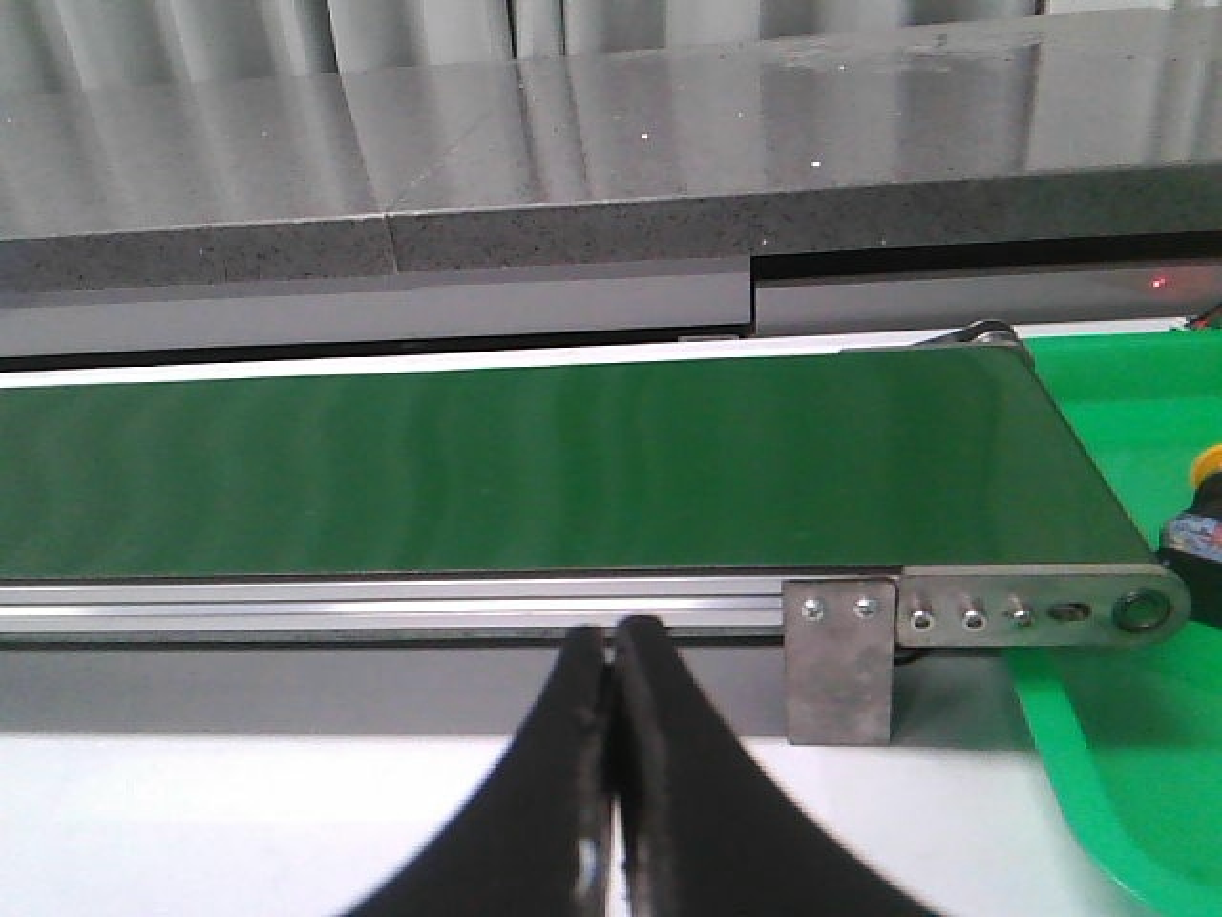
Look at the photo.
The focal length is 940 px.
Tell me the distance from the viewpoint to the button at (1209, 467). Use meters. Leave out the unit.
0.394
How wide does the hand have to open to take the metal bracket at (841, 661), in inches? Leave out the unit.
1.3
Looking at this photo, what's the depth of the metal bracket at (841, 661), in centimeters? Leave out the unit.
30.2
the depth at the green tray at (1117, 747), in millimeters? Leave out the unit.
305
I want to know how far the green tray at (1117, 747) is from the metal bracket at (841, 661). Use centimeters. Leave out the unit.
9.3
